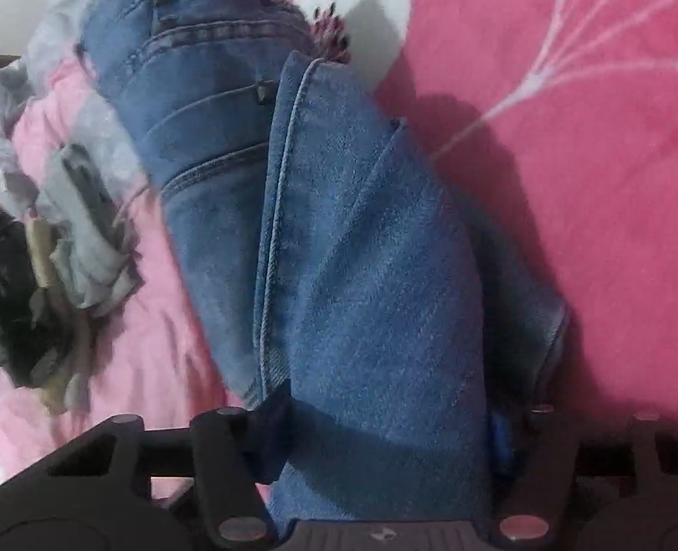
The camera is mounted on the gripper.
Between the spot at (97,257) and the spot at (178,448), the more distant from the lens is the spot at (97,257).
Between the spot at (629,411) and the spot at (46,259), the one closer to the camera is the spot at (629,411).
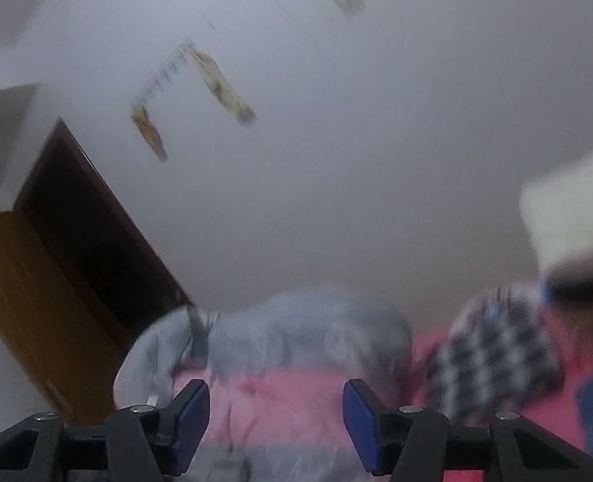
Between the spot at (412,253) and the spot at (207,250), the more distant from the lens is the spot at (207,250).
Between the spot at (478,56) and the spot at (297,465), the one closer to the camera is the spot at (297,465).
